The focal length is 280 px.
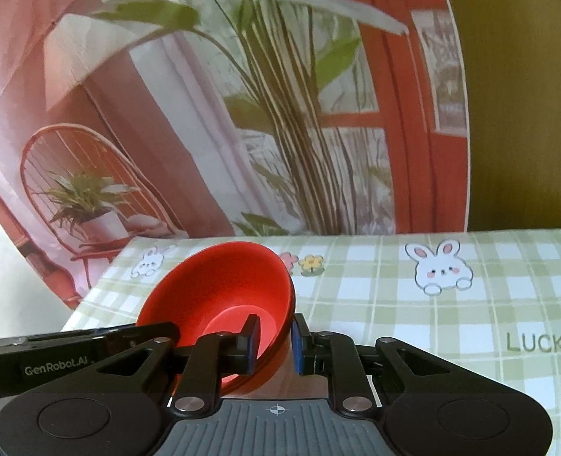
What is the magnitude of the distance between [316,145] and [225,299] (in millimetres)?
249

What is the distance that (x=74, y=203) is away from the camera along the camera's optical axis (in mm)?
555

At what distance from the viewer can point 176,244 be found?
530 millimetres

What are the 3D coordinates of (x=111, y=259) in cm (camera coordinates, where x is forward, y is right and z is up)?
(69.8, -47.0, -7.8)

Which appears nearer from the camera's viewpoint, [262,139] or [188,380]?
[188,380]

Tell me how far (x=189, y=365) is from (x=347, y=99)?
330mm

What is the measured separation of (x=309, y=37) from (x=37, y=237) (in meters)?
0.90

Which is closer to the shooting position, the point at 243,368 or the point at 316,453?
the point at 316,453

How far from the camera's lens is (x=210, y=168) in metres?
0.45

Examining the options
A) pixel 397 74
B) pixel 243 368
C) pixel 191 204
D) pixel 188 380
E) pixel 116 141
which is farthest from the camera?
pixel 191 204

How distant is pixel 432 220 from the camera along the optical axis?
1.224 feet

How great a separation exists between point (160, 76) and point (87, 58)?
14.2 cm

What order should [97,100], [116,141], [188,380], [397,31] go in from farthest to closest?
[116,141] > [97,100] > [397,31] > [188,380]

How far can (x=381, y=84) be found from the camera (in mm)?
290

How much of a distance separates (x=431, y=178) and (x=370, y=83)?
5.71 inches

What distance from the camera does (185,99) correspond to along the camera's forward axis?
0.36m

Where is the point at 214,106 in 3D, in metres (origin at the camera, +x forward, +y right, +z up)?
(0.365, -0.090, 0.169)

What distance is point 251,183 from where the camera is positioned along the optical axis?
44.8 cm

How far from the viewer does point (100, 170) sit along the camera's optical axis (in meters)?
0.48

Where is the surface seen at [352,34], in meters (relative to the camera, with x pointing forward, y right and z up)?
(0.260, 0.081, 0.217)

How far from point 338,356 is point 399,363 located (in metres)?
0.02

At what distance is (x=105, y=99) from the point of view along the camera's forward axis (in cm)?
36.5

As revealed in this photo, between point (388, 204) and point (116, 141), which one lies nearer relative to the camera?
point (388, 204)
